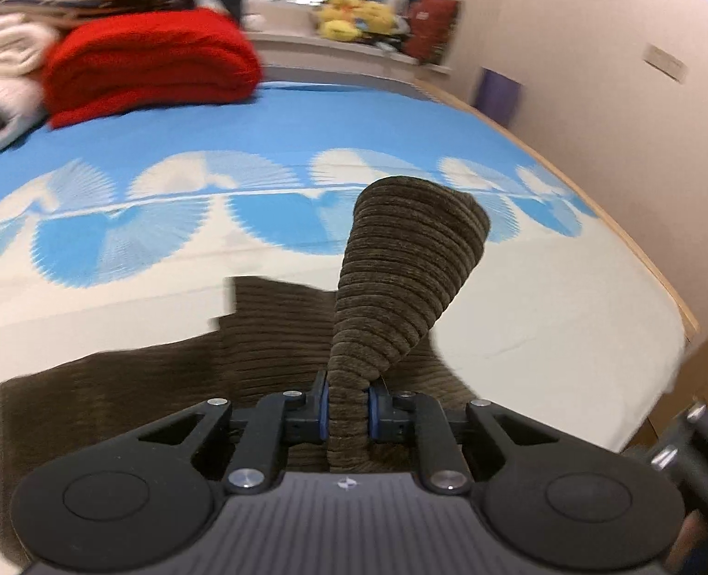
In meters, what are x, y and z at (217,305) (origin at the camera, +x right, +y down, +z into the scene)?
(-0.140, 0.018, 0.333)

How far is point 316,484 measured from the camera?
0.193 feet

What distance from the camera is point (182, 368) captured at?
23.2cm

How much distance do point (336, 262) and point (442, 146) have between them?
603 millimetres

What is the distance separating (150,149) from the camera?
1.732 feet

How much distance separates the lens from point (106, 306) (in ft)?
0.955

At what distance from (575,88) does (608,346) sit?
1246 mm

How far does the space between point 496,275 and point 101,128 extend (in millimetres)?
857

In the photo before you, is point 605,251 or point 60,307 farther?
point 605,251

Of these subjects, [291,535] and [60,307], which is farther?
[60,307]

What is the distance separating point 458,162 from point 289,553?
0.872 meters

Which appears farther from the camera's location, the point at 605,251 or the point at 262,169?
the point at 605,251

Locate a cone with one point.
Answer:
(405, 263)

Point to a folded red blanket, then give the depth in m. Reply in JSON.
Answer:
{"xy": [146, 64], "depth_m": 0.562}

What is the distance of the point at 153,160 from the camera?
0.503 metres

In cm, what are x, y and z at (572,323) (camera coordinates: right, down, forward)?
(33.8, 5.4, 45.4)

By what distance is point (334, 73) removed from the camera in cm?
121.5

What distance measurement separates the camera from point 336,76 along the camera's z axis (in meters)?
1.171

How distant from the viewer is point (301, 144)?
0.653 m
